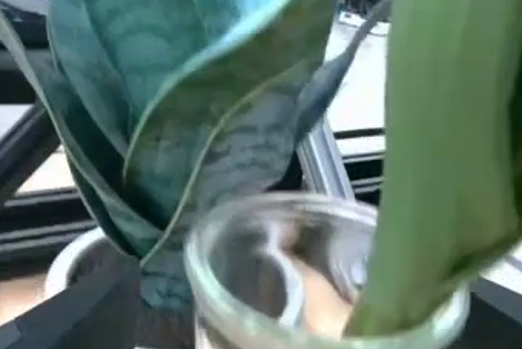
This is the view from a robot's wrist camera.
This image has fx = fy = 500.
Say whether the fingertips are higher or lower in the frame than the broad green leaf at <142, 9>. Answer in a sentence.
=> The fingertips are lower in the frame.
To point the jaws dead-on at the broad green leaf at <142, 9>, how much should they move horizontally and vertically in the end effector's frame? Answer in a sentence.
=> It's 3.6 cm left and 5.6 cm up in the gripper's frame.
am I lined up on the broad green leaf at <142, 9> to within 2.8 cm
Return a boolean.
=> false
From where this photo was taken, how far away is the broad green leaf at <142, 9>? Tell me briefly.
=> Depth: 13.8 cm.
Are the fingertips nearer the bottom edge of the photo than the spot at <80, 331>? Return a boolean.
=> False.
